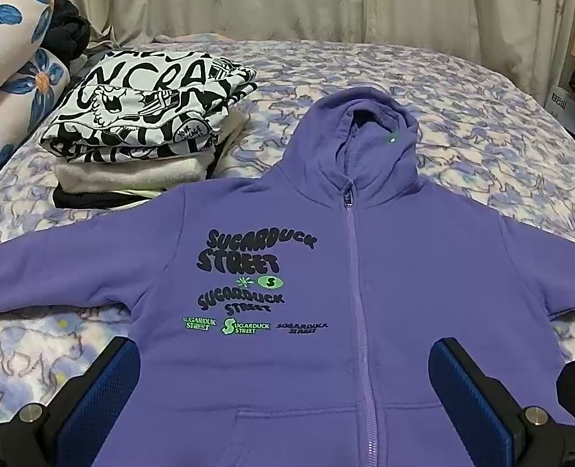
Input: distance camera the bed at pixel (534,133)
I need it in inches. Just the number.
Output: 28.4
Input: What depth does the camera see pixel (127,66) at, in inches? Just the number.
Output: 20.9
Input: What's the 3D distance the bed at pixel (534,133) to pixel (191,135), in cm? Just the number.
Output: 84.6
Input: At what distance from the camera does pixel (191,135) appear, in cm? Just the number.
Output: 44.7
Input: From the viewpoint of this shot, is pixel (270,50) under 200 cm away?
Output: yes
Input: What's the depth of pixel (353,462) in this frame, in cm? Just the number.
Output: 23.4
